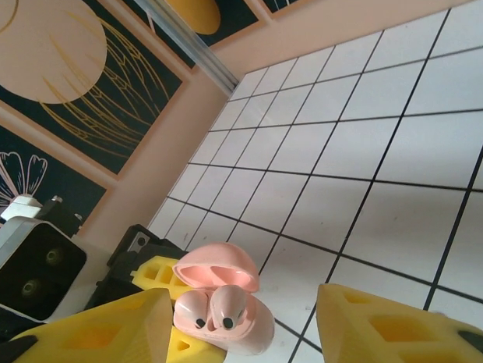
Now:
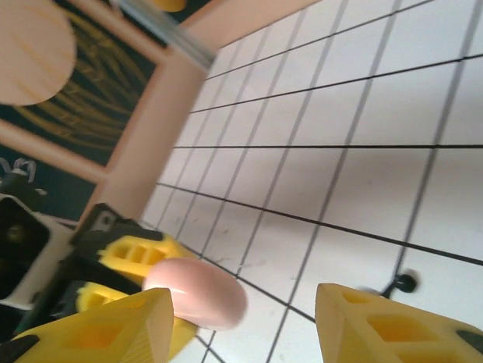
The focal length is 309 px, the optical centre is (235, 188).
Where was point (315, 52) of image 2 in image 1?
[343, 87]
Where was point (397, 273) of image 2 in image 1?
hidden
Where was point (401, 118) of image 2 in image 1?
[432, 158]
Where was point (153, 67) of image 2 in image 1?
[178, 84]
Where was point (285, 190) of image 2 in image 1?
[304, 218]
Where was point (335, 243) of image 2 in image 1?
[356, 277]
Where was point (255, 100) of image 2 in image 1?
[277, 126]
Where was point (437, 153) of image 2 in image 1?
[468, 196]
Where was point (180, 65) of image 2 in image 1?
[203, 84]
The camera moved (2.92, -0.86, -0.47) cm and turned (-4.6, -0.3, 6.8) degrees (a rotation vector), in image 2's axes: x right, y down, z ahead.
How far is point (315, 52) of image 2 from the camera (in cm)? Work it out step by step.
Match in image 1: (343, 87)
Lens distortion: small
Corrected for the turn = (343, 87) rotated by (4.6, 0.3, -6.8) degrees = (334, 46)
Disparity in x = 334 - 315 = 19 px
Pixels from centre = 334 - 235 = 99 px
Depth = (focal length × move right - pixels from centre × move ahead) / disparity = (309 × 2.92 - 99 × (-0.47)) / 19 = (902.28 - (-46.53)) / 19 = 948.81 / 19 = 49.9 cm
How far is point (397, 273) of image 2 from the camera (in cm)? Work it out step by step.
Match in image 1: hidden, so can't triangulate
Depth by eye ≈ 27.4 cm
